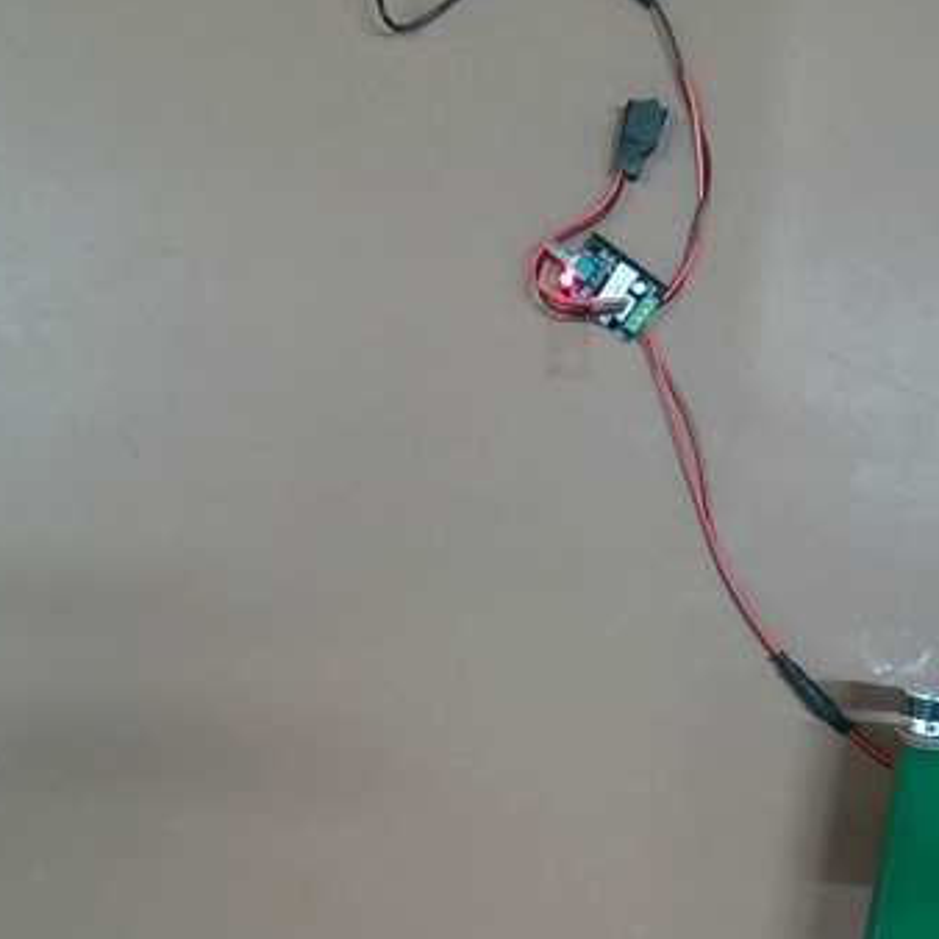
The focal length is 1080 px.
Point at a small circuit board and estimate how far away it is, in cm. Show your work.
Location: (601, 279)
Edge pixels: (573, 259), (648, 317)
Span in the image = sqrt((648 - 573)^2 + (317 - 259)^2) = 95 px
Real span: about 4.9 cm
Distance from the camera = focal length * real span / span in the image = 1080 * 4.9 / 95 = 55.7 cm
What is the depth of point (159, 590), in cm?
58.9
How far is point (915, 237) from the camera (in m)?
0.56
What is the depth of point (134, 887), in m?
0.61
